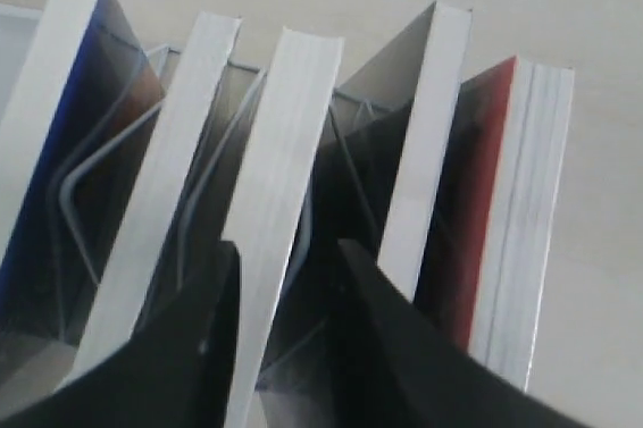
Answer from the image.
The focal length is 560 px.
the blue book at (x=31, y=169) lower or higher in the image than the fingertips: Higher
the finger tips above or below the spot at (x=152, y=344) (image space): Above
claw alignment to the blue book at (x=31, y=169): Left by 0.06 meters and up by 0.01 meters
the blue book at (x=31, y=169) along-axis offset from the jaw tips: 0.03 meters
